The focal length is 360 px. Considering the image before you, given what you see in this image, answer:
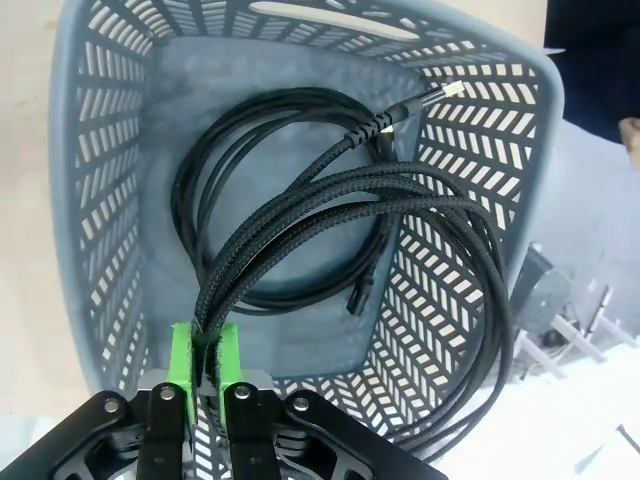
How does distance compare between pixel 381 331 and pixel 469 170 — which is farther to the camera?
pixel 381 331

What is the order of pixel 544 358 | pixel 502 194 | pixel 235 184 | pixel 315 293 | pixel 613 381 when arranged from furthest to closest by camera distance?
pixel 544 358, pixel 613 381, pixel 315 293, pixel 235 184, pixel 502 194

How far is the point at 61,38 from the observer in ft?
0.282

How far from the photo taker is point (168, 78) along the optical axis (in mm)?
205

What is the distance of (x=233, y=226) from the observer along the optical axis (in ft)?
0.849

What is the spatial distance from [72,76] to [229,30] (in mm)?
117

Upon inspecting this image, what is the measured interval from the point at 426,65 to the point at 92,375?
10.63 inches

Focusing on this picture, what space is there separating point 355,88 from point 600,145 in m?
1.941

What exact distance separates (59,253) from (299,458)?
0.378 ft

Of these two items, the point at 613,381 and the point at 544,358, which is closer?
the point at 613,381

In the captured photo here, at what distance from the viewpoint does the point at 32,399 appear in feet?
0.892

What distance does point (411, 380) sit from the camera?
26.9 centimetres

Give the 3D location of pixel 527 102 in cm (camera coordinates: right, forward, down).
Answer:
(11.2, 16.4, -7.8)

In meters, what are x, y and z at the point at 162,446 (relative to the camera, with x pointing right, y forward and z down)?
(-0.037, 0.072, 0.047)

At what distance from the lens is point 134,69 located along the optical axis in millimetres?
170

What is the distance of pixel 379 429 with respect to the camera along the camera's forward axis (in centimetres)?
28.7

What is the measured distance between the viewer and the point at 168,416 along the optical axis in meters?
0.083
